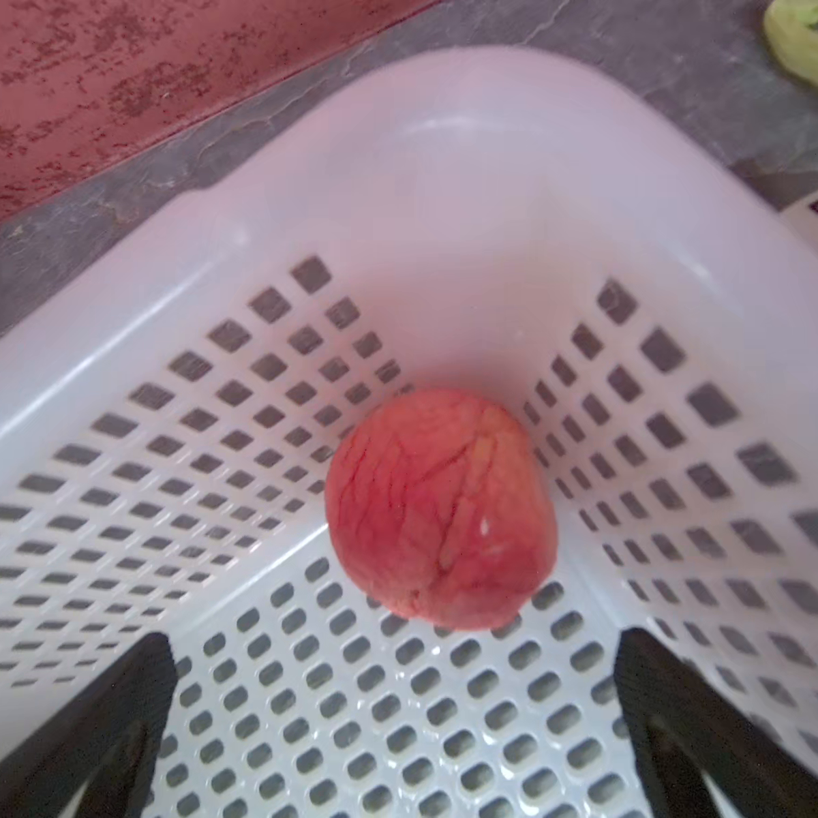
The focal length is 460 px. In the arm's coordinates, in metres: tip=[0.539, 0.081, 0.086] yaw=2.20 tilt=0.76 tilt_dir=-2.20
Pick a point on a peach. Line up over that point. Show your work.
Peach: at (437, 501)
Where the gripper would land: (443, 610)
Error right in the picture ≈ 0.011 m
Error up in the picture ≈ 0.030 m
Picture right, in the arm's axes = (cos(yaw), sin(yaw)) = (cos(2.20), sin(2.20)) = (-0.589, 0.808)
Picture up, in the arm's axes = (-sin(yaw), cos(yaw)) = (-0.808, -0.589)
Move = error right × picture right + error up × picture up = 0.011 × (-0.589, 0.808) + 0.030 × (-0.808, -0.589) = (-0.031, -0.009) m
Goal = tip + move = (0.539, 0.081) + (-0.031, -0.009) = (0.508, 0.072) m
Distance to move = √((-0.031)² + (-0.009)²) = 0.032 m
Lined up already (within 0.02 m)? 0.032 ≥ 0.02, so no
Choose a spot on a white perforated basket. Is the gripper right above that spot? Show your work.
White perforated basket: at (483, 231)
Where the gripper would land: (443, 610)
Error right in the picture ≈ 0.025 m
Error up in the picture ≈ 0.076 m
Picture right, in the arm's axes = (cos(yaw), sin(yaw)) = (cos(2.20), sin(2.20)) = (-0.589, 0.808)
Picture up, in the arm's axes = (-sin(yaw), cos(yaw)) = (-0.808, -0.589)
Move = error right × picture right + error up × picture up = 0.025 × (-0.589, 0.808) + 0.076 × (-0.808, -0.589) = (-0.076, -0.025) m
Goal = tip + move = (0.539, 0.081) + (-0.076, -0.025) = (0.463, 0.056) m
Distance to move = √((-0.076)² + (-0.025)²) = 0.080 m
Lined up (within 0.02 m)? 0.080 ≥ 0.02, so no
